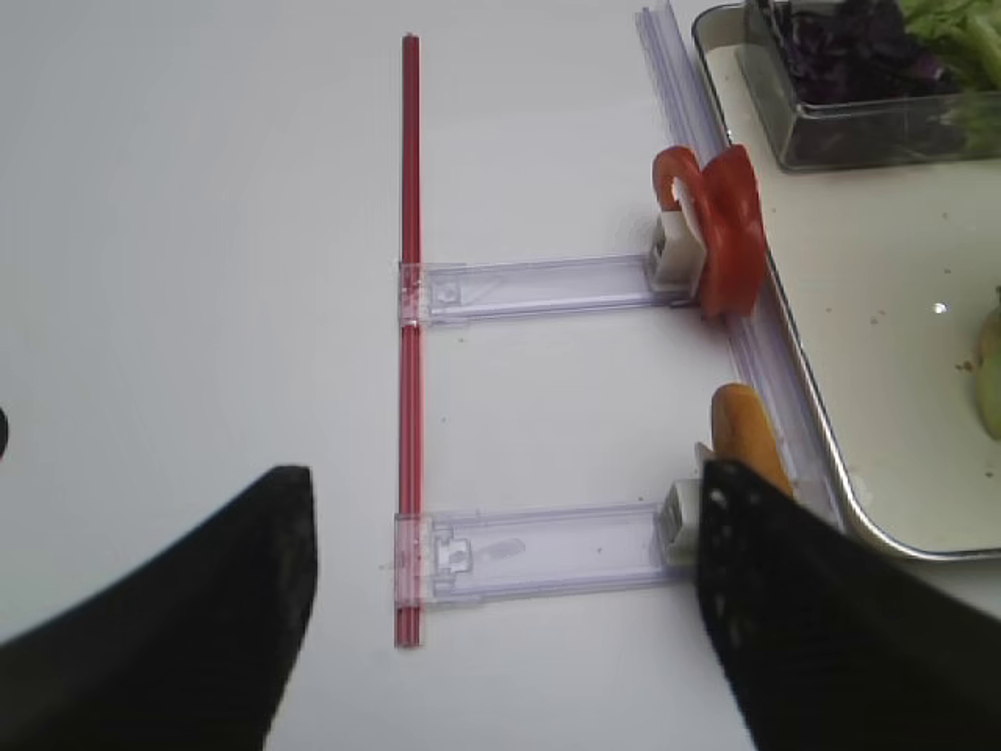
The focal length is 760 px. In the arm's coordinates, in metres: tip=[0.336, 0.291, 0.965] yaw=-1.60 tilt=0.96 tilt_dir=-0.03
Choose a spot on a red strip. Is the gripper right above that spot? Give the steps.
Red strip: pixel (409, 312)
Where the gripper would land: (501, 703)
Gap right in the image ≈ -0.043 m
Gap up in the image ≈ 0.162 m
Image right, in the arm's axes = (cos(yaw), sin(yaw)) = (cos(-1.60), sin(-1.60)) = (-0.029, -1.000)
Image up, in the arm's axes = (-sin(yaw), cos(yaw)) = (1.000, -0.029)
Move = gap right · image right + gap up · image up = -0.043 · (-0.029, -1.000) + 0.162 · (1.000, -0.029) = (0.163, 0.038) m
Goal = tip + move = (0.336, 0.291) + (0.163, 0.038) = (0.499, 0.329) m
Distance to move = √(0.163² + 0.038²) = 0.167 m
Lined up (within 0.02 m)? 0.167 ≥ 0.02, so no
